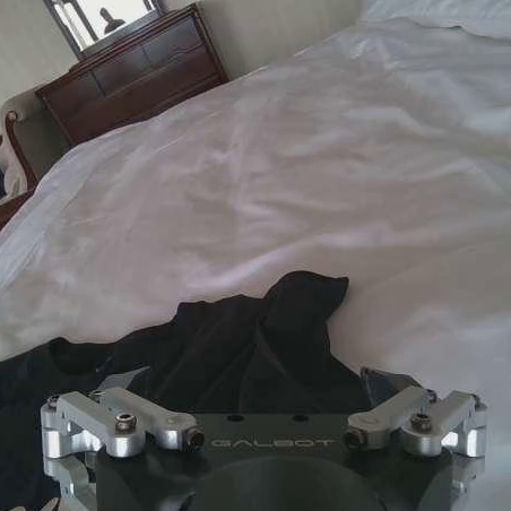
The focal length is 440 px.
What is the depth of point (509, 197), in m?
0.370
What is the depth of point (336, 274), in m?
0.390
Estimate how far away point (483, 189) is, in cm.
39.2
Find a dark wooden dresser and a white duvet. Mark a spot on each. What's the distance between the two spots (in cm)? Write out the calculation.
Dark wooden dresser: at (166, 62), depth ~ 273.7 cm
White duvet: at (413, 161), depth ~ 48.1 cm
Difference in the image plane ~ 134.4 cm
Depth difference = 273.7 - 48.1 = 225.6 cm
Total distance = sqrt(difference in the image plane**2 + depth difference**2) = sqrt(134.4**2 + 225.6**2) = 262.6 cm
